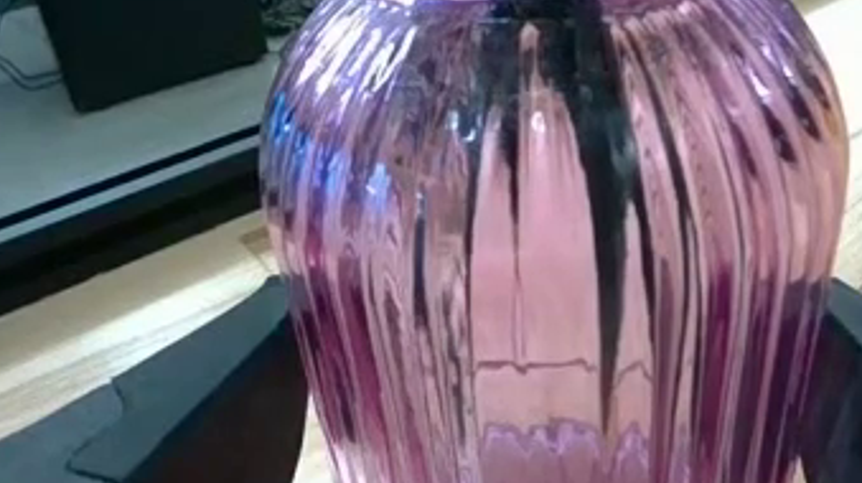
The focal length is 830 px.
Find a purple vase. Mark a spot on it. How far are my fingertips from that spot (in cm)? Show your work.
Where the fingertips would meet: pixel (531, 315), depth ≈ 11.0 cm
Purple vase: pixel (553, 265), depth ≈ 7.5 cm
Ahead = object depth - fingertip depth = 7.5 - 11.0 = -3.5 cm
Right of the fingertips ≈ -0.1 cm
Down from the fingertips ≈ -1.0 cm
Total distance = √(ahead² + right² + down²) = √((-3.5)² + (-0.1)² + (-1.0)²) = 3.6 cm
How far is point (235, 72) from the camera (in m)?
2.51
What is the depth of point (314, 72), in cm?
8.6
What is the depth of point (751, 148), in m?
0.08
